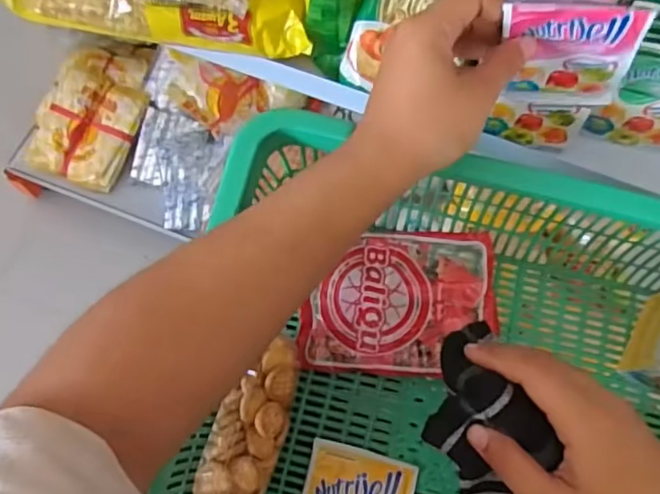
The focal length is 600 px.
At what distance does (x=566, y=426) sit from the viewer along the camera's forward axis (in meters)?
0.293

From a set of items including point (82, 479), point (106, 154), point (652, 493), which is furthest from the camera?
point (106, 154)

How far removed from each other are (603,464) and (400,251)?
225 mm

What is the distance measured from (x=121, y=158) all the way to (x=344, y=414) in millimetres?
644

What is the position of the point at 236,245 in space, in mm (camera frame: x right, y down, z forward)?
(-45, -1, 290)

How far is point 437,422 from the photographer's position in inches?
13.34

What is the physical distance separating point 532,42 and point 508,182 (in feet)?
0.298

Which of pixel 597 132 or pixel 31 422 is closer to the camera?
pixel 31 422

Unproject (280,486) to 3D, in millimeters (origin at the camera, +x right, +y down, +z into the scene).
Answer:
(-36, 176, 438)

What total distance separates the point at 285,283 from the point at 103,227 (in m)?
0.902

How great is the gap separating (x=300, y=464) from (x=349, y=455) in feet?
0.124

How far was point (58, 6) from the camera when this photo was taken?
1.586ft

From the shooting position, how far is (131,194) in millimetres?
944

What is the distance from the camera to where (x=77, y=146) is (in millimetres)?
945

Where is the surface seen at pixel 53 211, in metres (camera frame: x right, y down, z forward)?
(-0.477, -0.061, 1.063)

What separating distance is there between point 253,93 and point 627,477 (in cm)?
75.0

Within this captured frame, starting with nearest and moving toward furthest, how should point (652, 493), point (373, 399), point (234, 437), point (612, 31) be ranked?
point (652, 493)
point (612, 31)
point (234, 437)
point (373, 399)

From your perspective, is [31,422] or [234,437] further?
[234,437]

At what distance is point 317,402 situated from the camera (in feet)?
1.476

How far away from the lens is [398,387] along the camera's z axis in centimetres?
44.7

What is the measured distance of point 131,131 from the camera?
36.77 inches

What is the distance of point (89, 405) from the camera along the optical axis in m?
0.268

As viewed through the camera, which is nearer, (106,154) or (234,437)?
(234,437)
